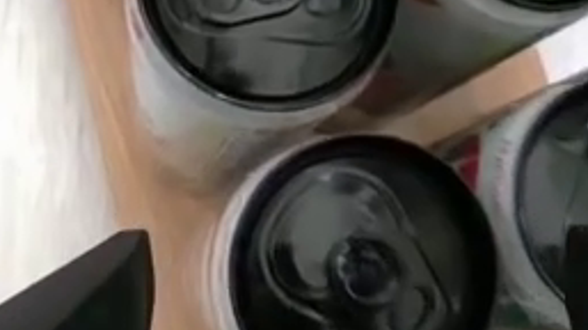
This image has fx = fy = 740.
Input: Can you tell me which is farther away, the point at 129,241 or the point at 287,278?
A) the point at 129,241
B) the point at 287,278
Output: B) the point at 287,278
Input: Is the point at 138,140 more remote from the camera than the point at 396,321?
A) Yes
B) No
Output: A) Yes
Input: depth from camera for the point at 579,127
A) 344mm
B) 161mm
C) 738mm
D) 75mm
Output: B) 161mm
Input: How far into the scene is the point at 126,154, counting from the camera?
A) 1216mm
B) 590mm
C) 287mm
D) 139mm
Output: C) 287mm
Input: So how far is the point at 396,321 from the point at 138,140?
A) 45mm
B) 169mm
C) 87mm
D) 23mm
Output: B) 169mm
